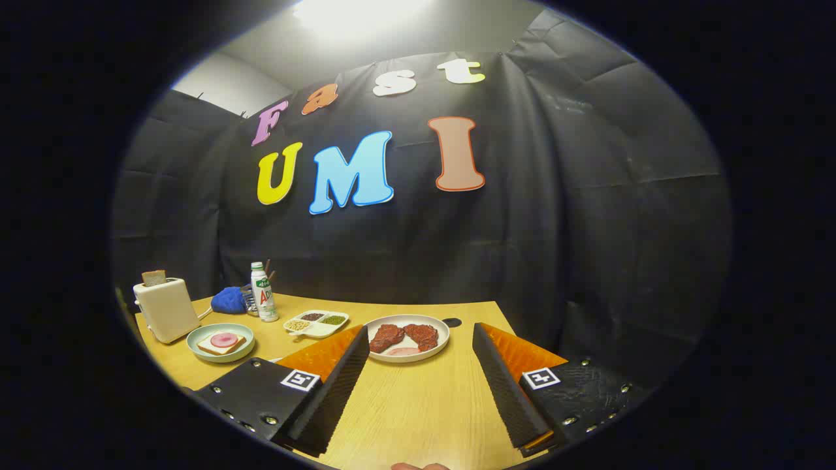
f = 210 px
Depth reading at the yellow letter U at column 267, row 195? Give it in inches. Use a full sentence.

In this image, the depth of the yellow letter U at column 267, row 195 is roughly 30.5in.

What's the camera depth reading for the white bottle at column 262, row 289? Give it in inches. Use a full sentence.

From the viewpoint of this photo, the white bottle at column 262, row 289 is 18.5in away.

